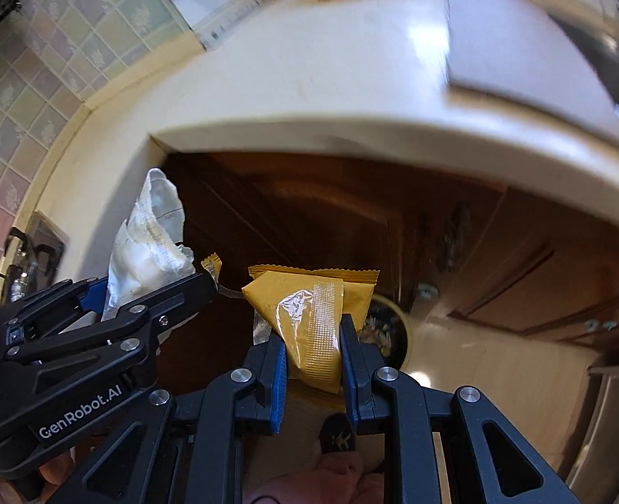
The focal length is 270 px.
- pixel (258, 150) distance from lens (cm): 21.5
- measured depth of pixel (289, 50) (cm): 20.6
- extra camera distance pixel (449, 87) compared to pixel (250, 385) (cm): 6.1
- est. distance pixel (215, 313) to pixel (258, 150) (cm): 33.2
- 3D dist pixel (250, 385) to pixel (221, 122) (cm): 19.3
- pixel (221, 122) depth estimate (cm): 19.3
